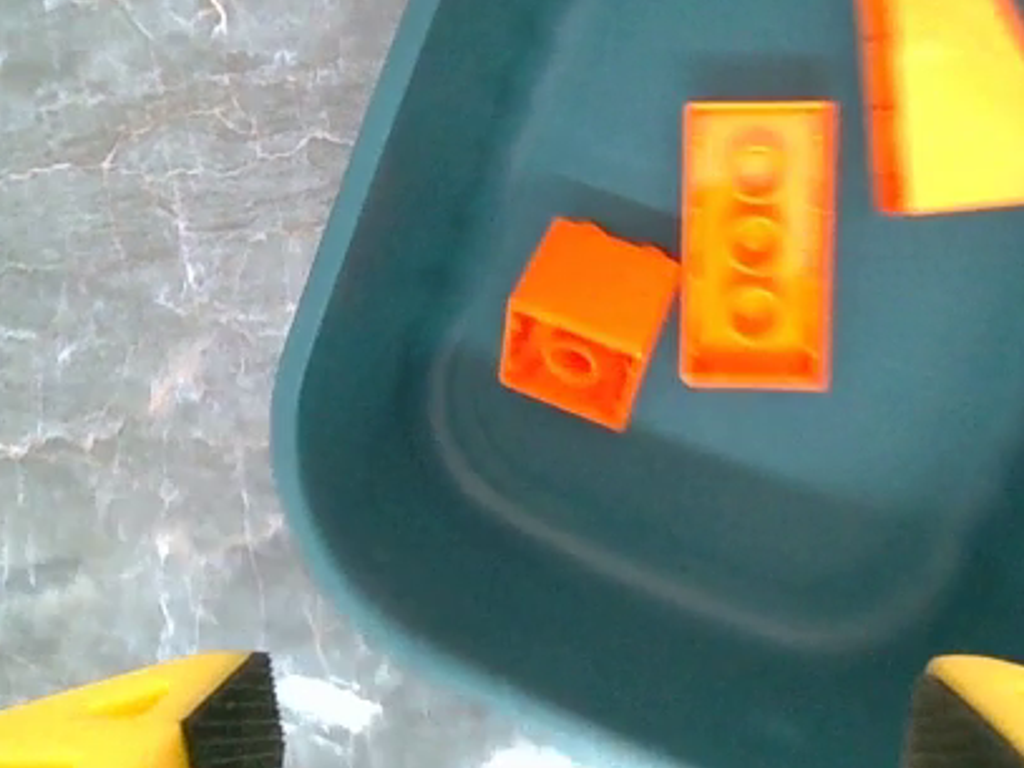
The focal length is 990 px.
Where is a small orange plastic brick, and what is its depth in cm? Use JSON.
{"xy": [761, 157], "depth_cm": 22.3}
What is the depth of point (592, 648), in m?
0.218
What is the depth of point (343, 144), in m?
0.251
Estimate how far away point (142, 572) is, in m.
0.270
